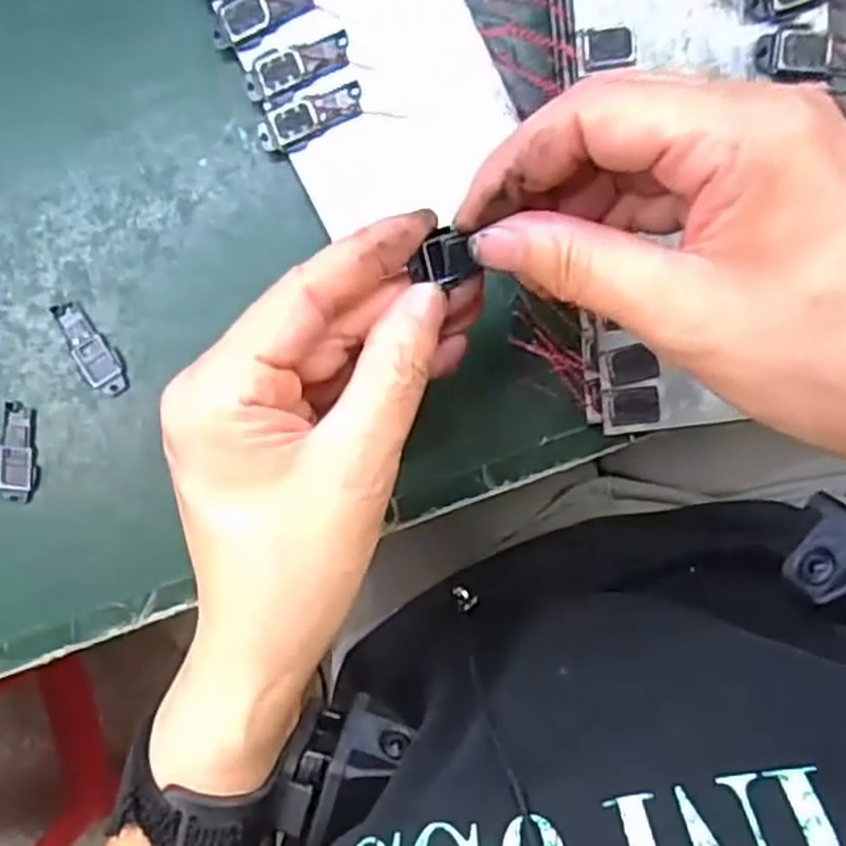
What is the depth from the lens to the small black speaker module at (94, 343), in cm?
31.3
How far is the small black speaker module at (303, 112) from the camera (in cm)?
29.2
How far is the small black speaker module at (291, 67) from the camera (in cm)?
28.9
